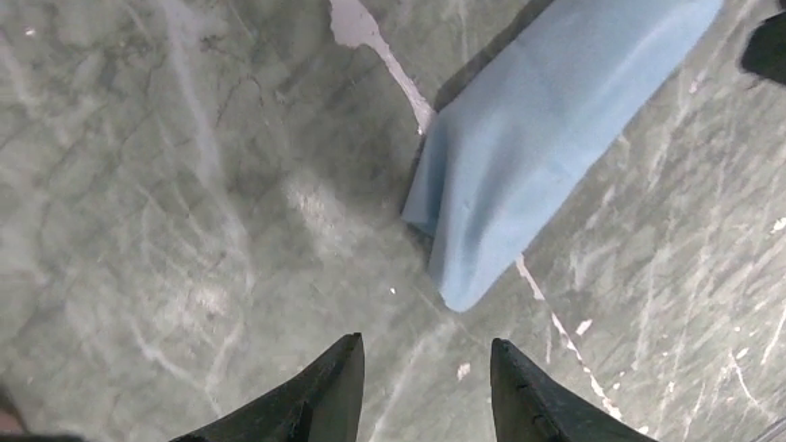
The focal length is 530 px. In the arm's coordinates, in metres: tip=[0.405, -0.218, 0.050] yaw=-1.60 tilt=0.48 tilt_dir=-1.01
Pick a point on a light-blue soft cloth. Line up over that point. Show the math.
Light-blue soft cloth: at (511, 146)
Where the gripper would land: (390, 277)
Error right in the picture: about 0.035 m
Error up in the picture: about 0.044 m
Picture right, in the arm's axes = (cos(yaw), sin(yaw)) = (cos(-1.60), sin(-1.60)) = (-0.029, -1.000)
Picture up, in the arm's axes = (-sin(yaw), cos(yaw)) = (1.000, -0.029)
Move = error right * picture right + error up * picture up = 0.035 * (-0.029, -1.000) + 0.044 * (1.000, -0.029) = (0.043, -0.036) m
Goal = tip + move = (0.405, -0.218) + (0.043, -0.036) = (0.448, -0.254) m
Length of the move = sqrt(0.043^2 + (-0.036)^2) = 0.056 m
Lined up already (within 0.02 m)? 0.056 >= 0.02, so no
